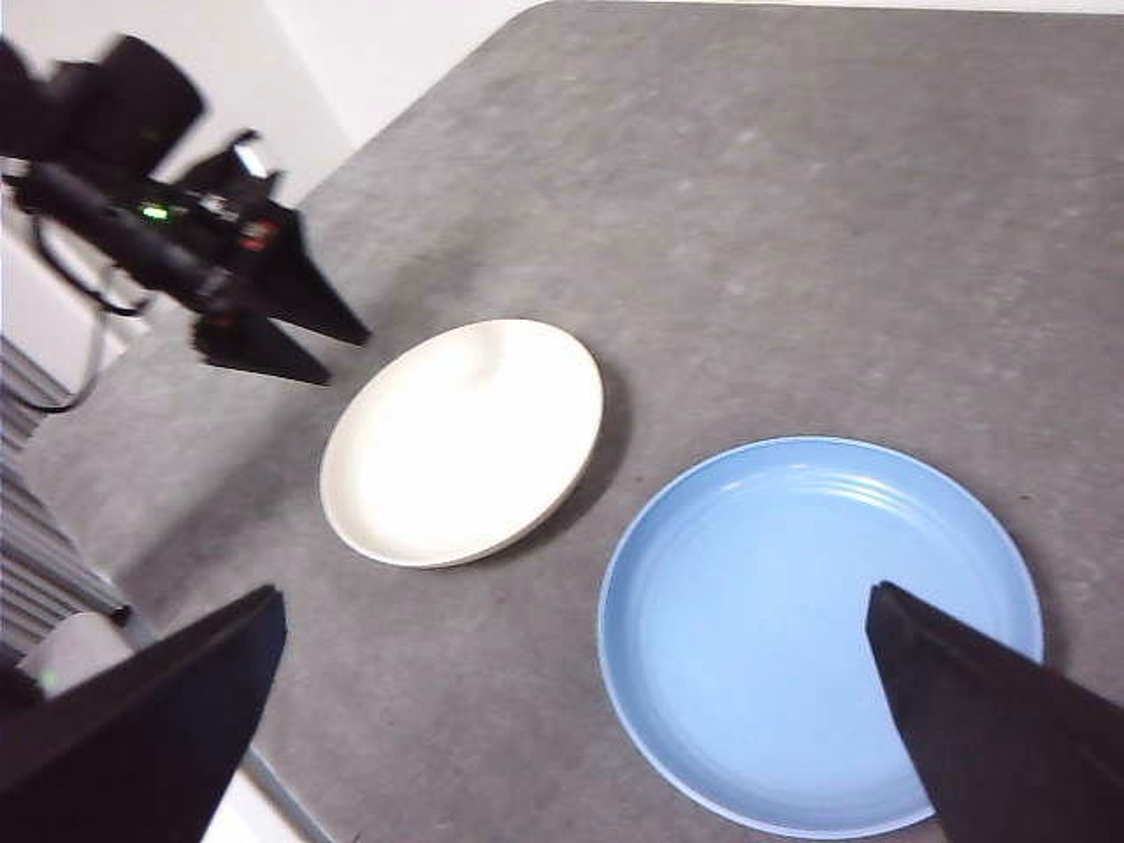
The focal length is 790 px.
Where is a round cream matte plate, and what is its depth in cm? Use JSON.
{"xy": [466, 439], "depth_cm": 54.5}
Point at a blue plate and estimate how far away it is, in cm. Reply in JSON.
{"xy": [743, 685], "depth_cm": 37.9}
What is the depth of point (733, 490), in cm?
43.9
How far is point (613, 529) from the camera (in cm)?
46.4
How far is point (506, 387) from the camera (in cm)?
56.2
